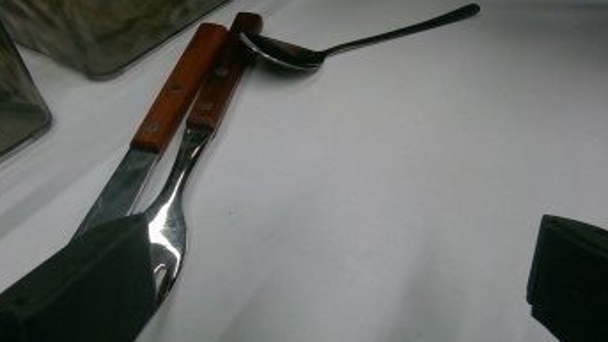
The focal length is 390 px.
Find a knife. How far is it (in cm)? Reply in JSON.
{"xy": [114, 204], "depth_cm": 14.4}
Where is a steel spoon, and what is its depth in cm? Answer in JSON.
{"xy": [286, 55], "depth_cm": 20.1}
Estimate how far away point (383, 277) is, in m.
0.14
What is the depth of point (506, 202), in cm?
16.8
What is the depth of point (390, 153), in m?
0.18
